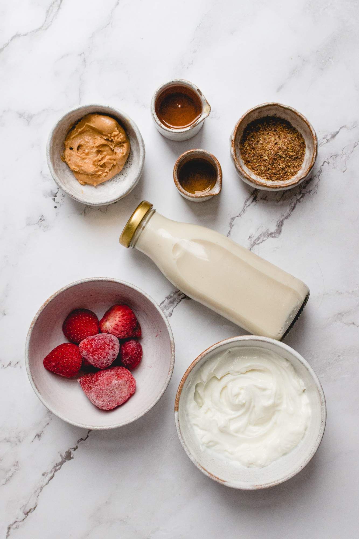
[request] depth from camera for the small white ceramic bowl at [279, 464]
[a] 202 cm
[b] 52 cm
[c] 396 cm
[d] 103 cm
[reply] b
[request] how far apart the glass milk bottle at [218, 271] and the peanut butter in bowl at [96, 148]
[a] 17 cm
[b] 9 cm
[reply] a
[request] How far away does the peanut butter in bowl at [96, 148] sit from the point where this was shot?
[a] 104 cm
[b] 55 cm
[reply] b
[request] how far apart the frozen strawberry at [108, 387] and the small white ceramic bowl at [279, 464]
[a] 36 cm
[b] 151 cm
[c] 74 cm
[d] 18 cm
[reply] d
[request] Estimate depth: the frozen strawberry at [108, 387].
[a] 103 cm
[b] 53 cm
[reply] b
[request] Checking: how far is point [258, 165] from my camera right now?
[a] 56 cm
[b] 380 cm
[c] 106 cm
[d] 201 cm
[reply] a
